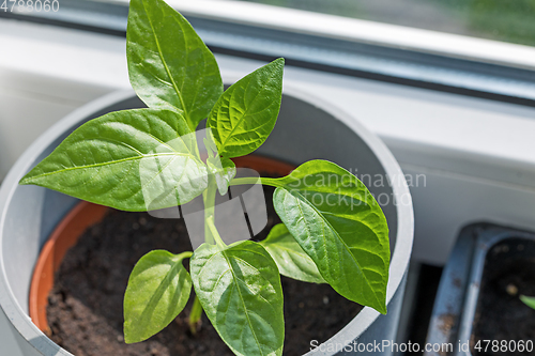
**Question:** What's the range from the camera to the green leaf near (127, 163)? Tell me briefly.
**Answer:** About 20.6 centimeters from the camera.

**Question:** Looking at this photo, what's the depth of the terracotta inner pot near (86, 221)? Tell me briefly.
**Answer:** Looks like 32.2 centimeters.

**Question:** For pixel (295, 77) and the plant stem near (209, 207), whose distance to the camera is larger? Tell me briefly.
**Answer:** Probably pixel (295, 77).

**Question:** What's the camera's distance to pixel (157, 187)? Tell me briefly.
**Answer:** Maybe 20.6 centimeters.

**Question:** How far away does pixel (524, 235) sit from the point where this was shot? Tell me briefly.
**Answer:** Pixel (524, 235) sits about 32.4 centimeters away.

**Question:** How far into the scene is pixel (493, 235), counting from the camera? Tell me briefly.
**Answer:** 32.6 centimeters from the camera.

**Question:** Tell me how far it is between the terracotta inner pot near (86, 221) and the plant stem near (209, 207). Tell me briefly.
**Answer:** ~10.1 centimeters

